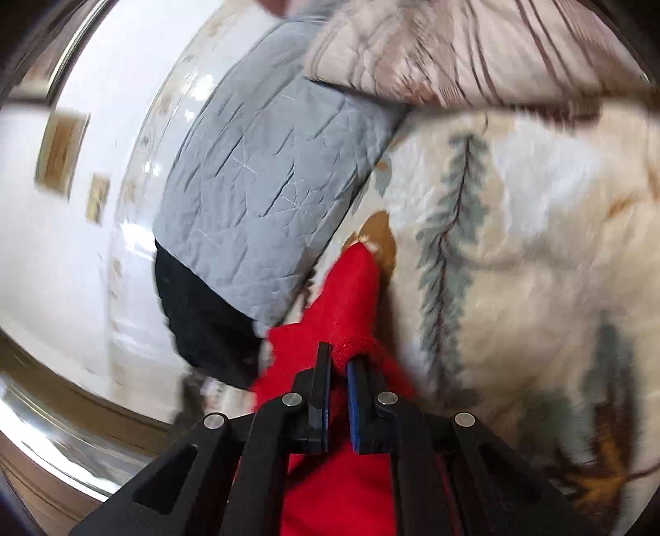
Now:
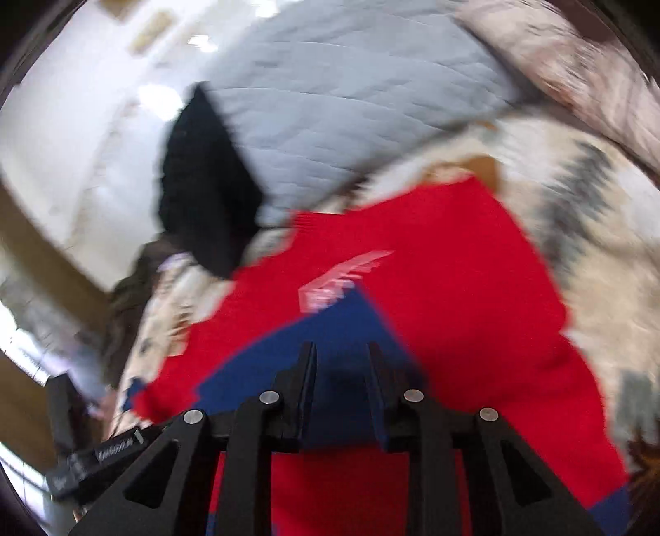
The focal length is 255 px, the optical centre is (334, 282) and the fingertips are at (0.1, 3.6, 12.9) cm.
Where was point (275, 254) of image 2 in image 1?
[271, 364]
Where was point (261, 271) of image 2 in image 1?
[267, 378]
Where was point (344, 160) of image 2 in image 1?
[286, 269]
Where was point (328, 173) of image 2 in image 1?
[279, 285]
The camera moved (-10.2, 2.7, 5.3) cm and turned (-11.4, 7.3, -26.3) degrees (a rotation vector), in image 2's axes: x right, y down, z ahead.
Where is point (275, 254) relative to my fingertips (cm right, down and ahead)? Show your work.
Same point in image 1: (271, 364)
Lens distortion: too large to triangulate
Depth ~ 29.8 cm
Right of the camera ~ -7.1 cm
Down from the camera ~ -3.3 cm
Offset = (right, down, depth) - fingertips = (-7.1, -3.3, 29.8) - (0.1, 3.6, 12.9) = (-7.2, -6.9, 16.9) cm
Between the fingers? no
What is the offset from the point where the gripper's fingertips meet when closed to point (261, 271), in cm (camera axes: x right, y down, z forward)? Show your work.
Same point in image 1: (267, 378)
Lens distortion: too large to triangulate
Depth ~ 29.4 cm
Right of the camera ~ -8.7 cm
Down from the camera ~ -1.3 cm
Offset = (right, down, depth) - fingertips = (-8.7, -1.3, 29.4) - (0.1, 3.6, 12.9) = (-8.8, -4.9, 16.5) cm
Between the fingers? no
